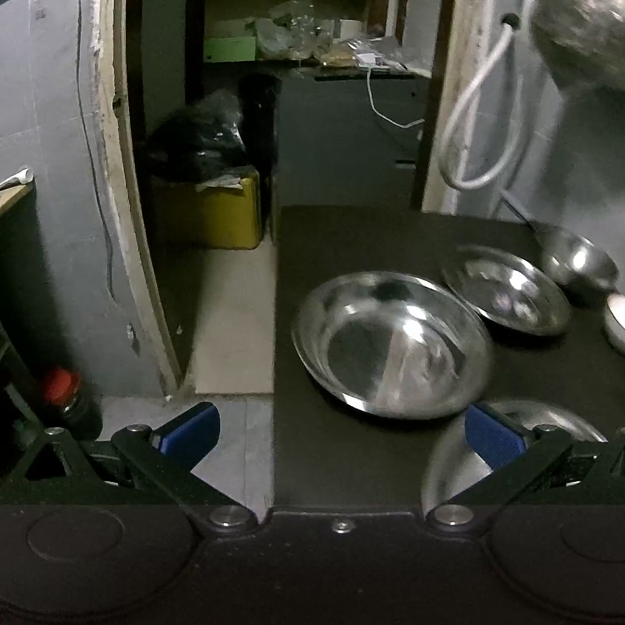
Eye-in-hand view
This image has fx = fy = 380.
With the gripper opened to 9 centimetres, will the large steel plate fit between the fingers? True or false?

False

What depth does the camera see the open doorway at? Answer in a sentence.

In camera coordinates, the open doorway has a depth of 152.2 centimetres.

Camera-to-black table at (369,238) range? Tell me briefly.

The black table is at a depth of 48.5 centimetres.

what is distance of the looped white hose to the camera
Answer in a sentence.

Along the camera's viewing axis, the looped white hose is 59.9 centimetres out.

how far away is the large steel plate from the camera in this shot
Answer in a sentence.

The estimated depth of the large steel plate from the camera is 34.1 centimetres.

